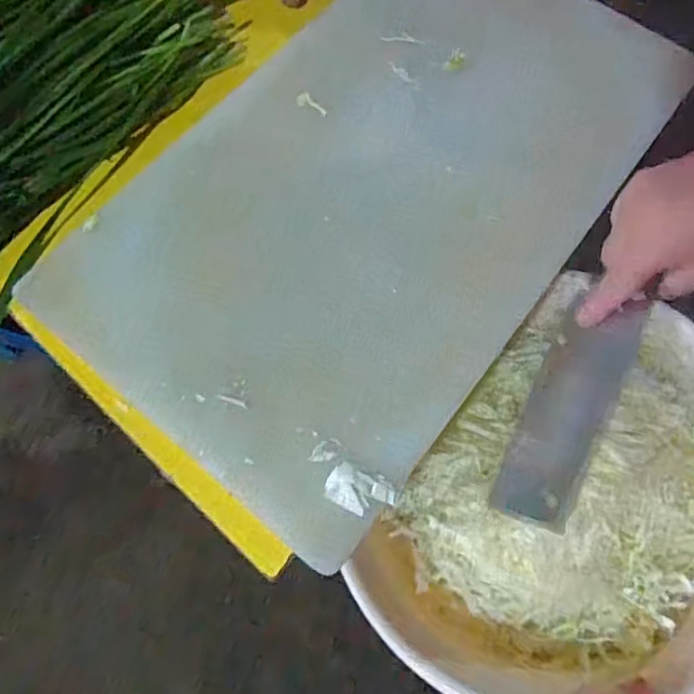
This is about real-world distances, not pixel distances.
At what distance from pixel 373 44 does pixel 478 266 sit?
0.25 m

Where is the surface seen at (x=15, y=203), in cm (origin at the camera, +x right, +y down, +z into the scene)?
(-28.5, -12.7, 52.1)

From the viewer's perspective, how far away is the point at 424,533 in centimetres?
57.5

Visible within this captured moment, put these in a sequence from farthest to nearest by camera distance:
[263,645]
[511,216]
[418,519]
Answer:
[263,645], [418,519], [511,216]

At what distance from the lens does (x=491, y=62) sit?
0.55 m

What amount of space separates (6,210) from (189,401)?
240mm

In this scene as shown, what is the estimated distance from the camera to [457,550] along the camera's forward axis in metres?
0.54

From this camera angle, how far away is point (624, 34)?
0.55 meters

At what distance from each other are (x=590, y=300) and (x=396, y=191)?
7.96 inches

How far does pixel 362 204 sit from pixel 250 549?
294 mm

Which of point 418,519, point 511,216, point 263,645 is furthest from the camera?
point 263,645

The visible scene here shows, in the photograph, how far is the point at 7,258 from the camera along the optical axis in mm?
521

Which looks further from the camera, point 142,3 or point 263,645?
point 263,645

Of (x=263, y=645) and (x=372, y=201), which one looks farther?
(x=263, y=645)

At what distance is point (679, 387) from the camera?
554 mm

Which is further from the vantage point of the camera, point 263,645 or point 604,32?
point 263,645

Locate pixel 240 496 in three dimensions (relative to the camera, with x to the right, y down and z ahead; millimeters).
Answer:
(-75, 105, 452)

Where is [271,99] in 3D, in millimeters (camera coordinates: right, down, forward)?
(-70, -236, 542)

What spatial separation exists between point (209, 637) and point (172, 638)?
2.58 inches

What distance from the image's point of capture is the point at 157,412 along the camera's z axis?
1.528ft

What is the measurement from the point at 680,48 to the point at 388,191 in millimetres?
334

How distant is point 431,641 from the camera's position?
1.624ft

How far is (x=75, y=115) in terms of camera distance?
0.53 meters
